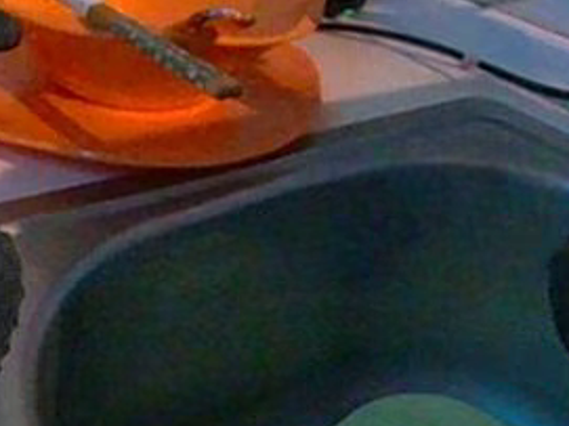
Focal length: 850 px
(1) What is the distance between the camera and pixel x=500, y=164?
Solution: 0.46 metres
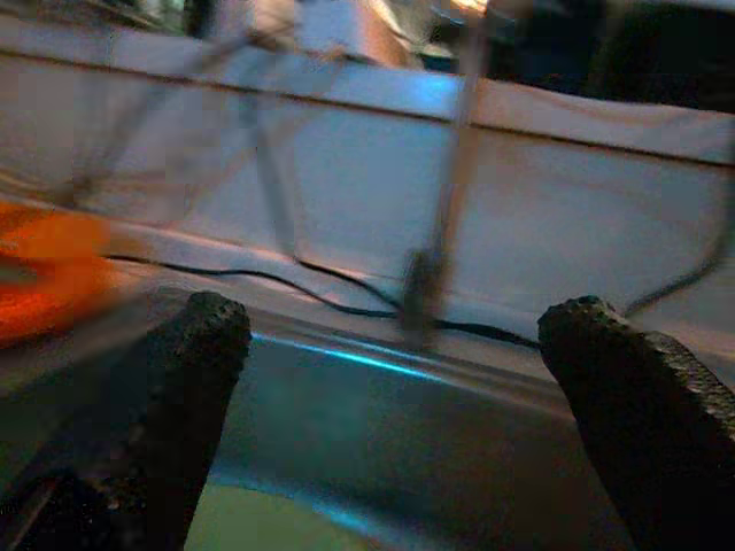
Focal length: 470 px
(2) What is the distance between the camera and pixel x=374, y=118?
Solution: 0.40 metres
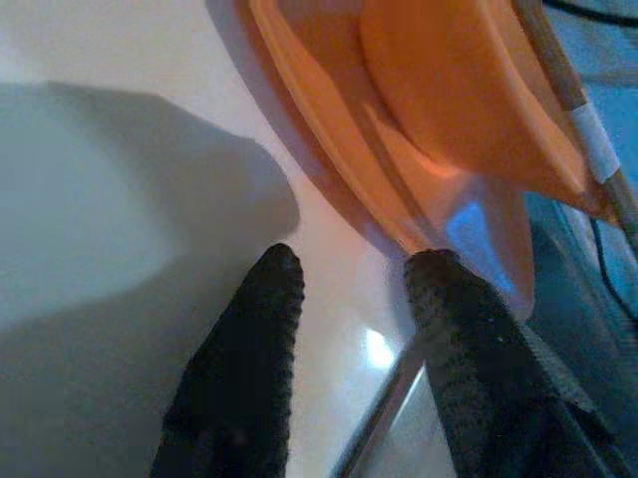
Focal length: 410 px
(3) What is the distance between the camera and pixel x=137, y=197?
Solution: 0.09 metres
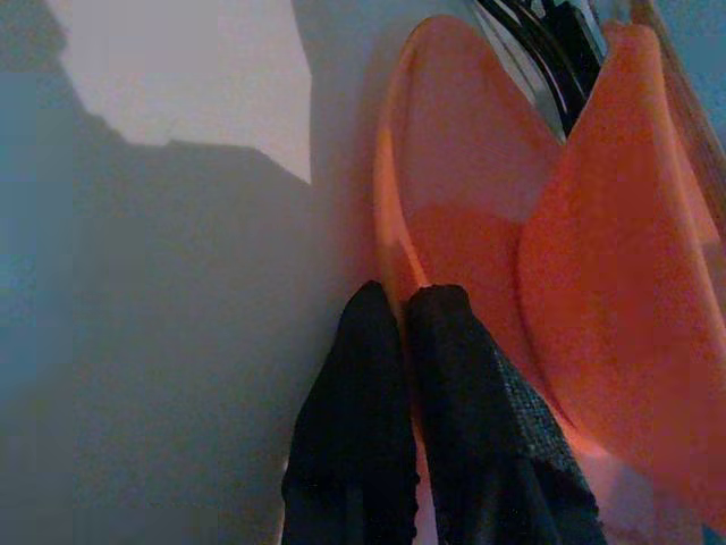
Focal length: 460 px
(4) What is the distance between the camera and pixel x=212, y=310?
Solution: 0.08 metres
